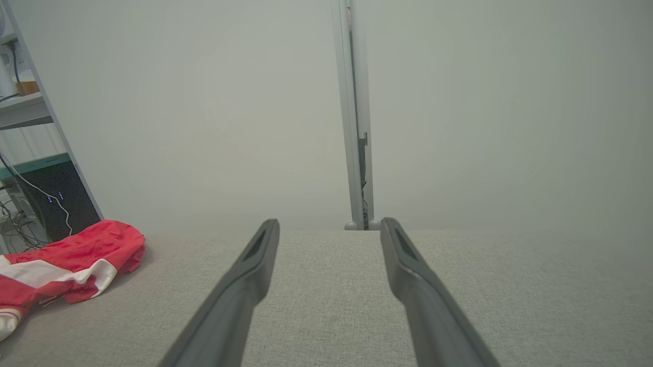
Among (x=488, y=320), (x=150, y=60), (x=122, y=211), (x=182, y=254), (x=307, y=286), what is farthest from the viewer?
(x=122, y=211)

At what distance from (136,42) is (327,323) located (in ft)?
2.837

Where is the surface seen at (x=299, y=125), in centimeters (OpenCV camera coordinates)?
(-7.1, -15.9, 69.8)

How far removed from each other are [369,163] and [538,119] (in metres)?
0.419

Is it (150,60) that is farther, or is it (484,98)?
(150,60)

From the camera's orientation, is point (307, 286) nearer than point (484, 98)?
Yes

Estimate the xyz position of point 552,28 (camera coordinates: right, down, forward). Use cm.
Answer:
(49.5, -33.5, 51.9)

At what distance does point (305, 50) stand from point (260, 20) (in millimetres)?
132

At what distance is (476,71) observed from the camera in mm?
581

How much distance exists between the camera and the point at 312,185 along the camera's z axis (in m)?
0.754

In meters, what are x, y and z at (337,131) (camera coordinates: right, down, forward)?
(0.036, -0.139, 0.688)

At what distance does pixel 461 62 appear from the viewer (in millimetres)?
581

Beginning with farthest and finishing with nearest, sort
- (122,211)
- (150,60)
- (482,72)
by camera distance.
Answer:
(122,211) → (150,60) → (482,72)

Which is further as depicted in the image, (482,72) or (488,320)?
(482,72)

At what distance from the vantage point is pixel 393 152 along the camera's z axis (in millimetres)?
691

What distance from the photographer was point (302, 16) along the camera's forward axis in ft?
1.976

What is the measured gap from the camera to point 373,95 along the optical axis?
649 mm

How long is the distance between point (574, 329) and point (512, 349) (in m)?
0.072

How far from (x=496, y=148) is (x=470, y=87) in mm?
169

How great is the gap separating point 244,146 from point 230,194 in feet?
0.575

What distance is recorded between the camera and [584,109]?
21.92 inches

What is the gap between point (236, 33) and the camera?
2.091 ft

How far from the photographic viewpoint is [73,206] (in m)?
1.203
